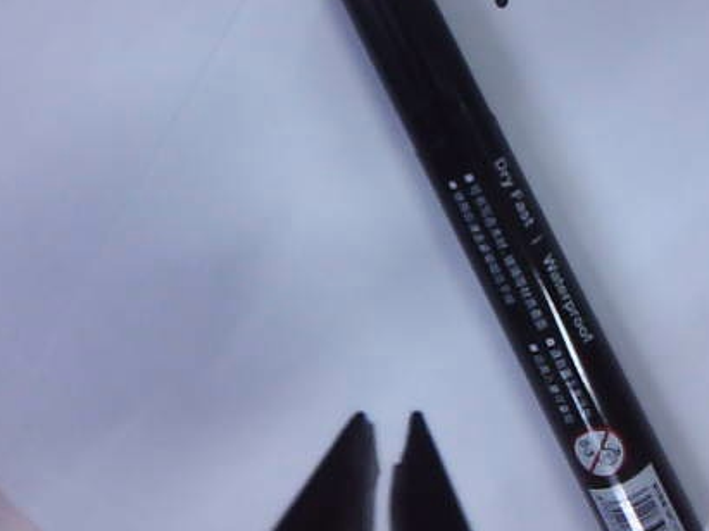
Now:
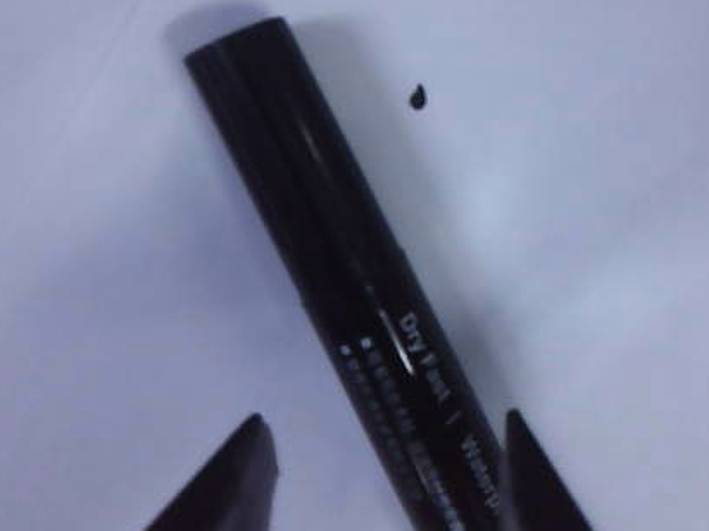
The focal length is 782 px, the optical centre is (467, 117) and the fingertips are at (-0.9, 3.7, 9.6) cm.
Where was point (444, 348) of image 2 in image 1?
[528, 190]
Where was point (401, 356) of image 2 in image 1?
[495, 189]
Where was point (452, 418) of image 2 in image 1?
[535, 240]
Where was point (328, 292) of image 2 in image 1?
[436, 142]
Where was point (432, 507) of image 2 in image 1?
[521, 309]
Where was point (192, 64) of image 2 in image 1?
out of view
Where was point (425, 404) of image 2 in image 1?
[514, 227]
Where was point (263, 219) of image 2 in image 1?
[385, 83]
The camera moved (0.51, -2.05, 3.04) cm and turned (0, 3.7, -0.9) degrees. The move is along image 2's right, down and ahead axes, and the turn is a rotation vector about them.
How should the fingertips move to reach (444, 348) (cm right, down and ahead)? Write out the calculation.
Match in image 1: (528, 190)
Lens distortion: small
With the camera's turn undone = (528, 190) rotated by (0, -3.7, 0.9) degrees = (476, 190)
Shift in y = 190 − 348 = -158 px
Pixels from centre = 190 − 117 = 73 px
Depth = (focal length × move down − pixels from centre × move ahead) ÷ shift = (782 × (-2.05) − 73 × 3.04) ÷ (-158) = (-1603.1 − 221.92) ÷ (-158) = -1825.02 ÷ (-158) = 11.6 cm
Right of the camera = (x − centre x) × depth ÷ focal length = (444 − 467) × 11.6 ÷ 782 = -0.3 cm
Down from the camera = (y − centre y) × depth ÷ focal length = (348 − 117) × 11.6 ÷ 782 = 3.4 cm
From the fingertips = (right, down, depth) − fingertips = (-0.3, 3.4, 11.6) − (-0.9, 3.7, 9.6) = (0.6, -0.3, 2.0) cm
Between the fingers? no
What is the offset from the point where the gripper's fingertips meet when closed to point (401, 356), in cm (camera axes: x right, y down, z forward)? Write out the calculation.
Match in image 1: (495, 189)
Lens distortion: small
With the camera's turn undone = (495, 189) rotated by (0, -3.7, 0.9) degrees = (443, 189)
Shift in y = 189 − 356 = -167 px
Pixels from centre = 189 − 117 = 72 px
Depth = (focal length × move down − pixels from centre × move ahead) ÷ shift = (782 × (-2.05) − 72 × 3.04) ÷ (-167) = (-1603.1 − 218.88) ÷ (-167) = -1821.98 ÷ (-167) = 10.9 cm
Right of the camera = (x − centre x) × depth ÷ focal length = (401 − 467) × 10.9 ÷ 782 = -0.9 cm
Down from the camera = (y − centre y) × depth ÷ focal length = (356 − 117) × 10.9 ÷ 782 = 3.3 cm
From the fingertips = (right, down, depth) − fingertips = (-0.9, 3.3, 10.9) − (-0.9, 3.7, 9.6) = (0.0, -0.4, 1.3) cm
Between the fingers? maybe
